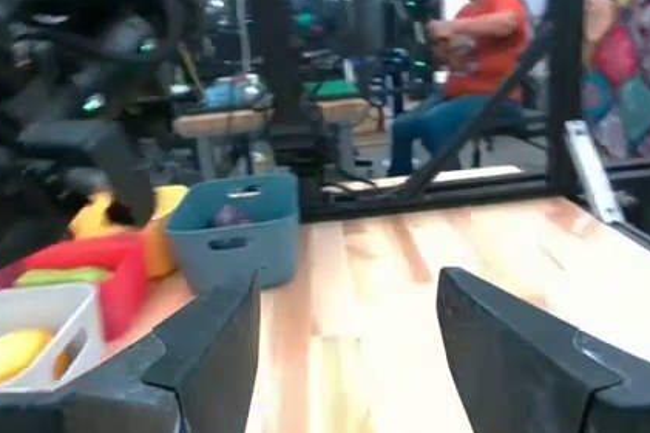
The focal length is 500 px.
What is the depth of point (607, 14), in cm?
238.3
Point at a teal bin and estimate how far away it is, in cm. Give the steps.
Location: (221, 254)
Opposite edges: (169, 239), (298, 228)
Size in pixels = sqrt((298 - 169)**2 + (239 - 228)**2) = 129 px
True size ~ 13.4 cm
Depth = focal length * true size / size in pixels = 500 * 13.4 / 129 = 51.9 cm
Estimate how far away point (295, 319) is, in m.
0.476
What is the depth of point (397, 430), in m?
0.330
